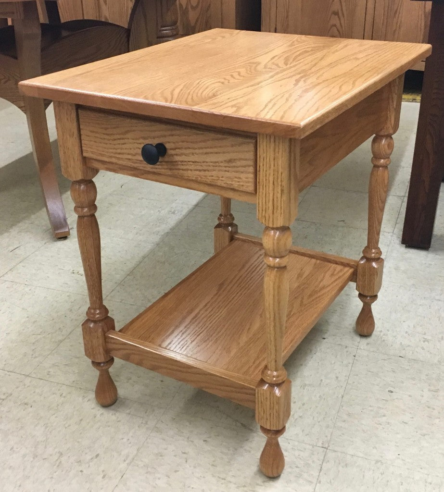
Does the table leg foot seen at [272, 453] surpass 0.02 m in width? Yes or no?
yes
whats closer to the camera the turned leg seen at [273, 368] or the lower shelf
turned leg
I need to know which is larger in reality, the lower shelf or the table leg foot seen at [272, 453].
lower shelf
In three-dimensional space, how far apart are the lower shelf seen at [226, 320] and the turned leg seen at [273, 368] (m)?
0.28
